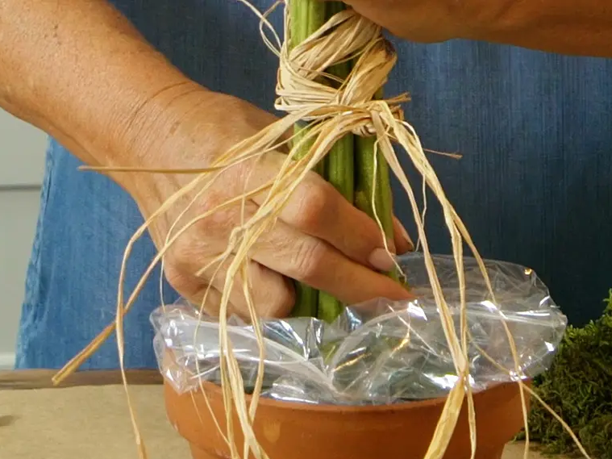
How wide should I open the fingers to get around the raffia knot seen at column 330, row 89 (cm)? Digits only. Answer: 5.2
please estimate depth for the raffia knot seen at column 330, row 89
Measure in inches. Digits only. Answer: 21.8
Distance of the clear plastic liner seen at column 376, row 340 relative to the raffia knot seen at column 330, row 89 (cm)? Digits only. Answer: 11.4
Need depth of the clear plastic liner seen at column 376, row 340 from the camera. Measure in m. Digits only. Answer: 0.555
